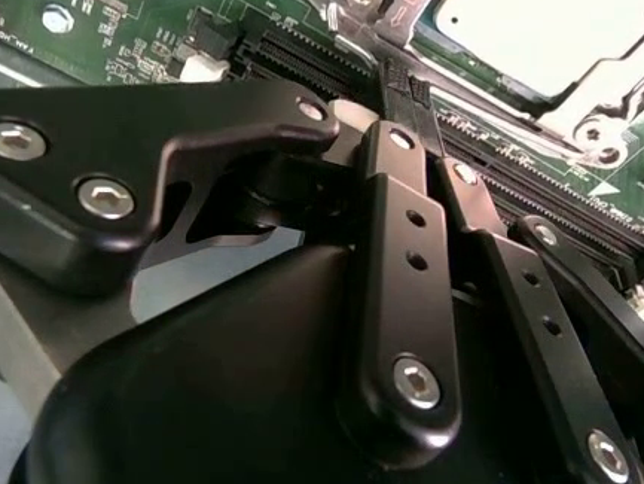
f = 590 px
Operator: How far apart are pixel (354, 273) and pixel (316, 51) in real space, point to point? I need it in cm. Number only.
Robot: 8.3
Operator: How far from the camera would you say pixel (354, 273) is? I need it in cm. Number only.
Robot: 8.8
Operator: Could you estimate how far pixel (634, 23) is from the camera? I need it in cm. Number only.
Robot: 12.8
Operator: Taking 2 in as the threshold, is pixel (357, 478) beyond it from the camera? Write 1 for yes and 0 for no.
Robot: 1
